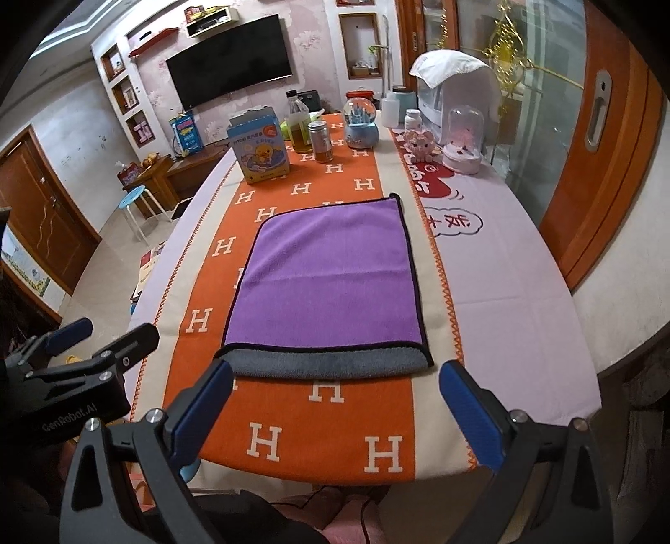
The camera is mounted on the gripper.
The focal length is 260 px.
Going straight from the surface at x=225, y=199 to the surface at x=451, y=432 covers 27.7 inches.
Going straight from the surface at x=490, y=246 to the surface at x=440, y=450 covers 14.0 inches.
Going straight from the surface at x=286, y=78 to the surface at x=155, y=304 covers 87.2 inches.
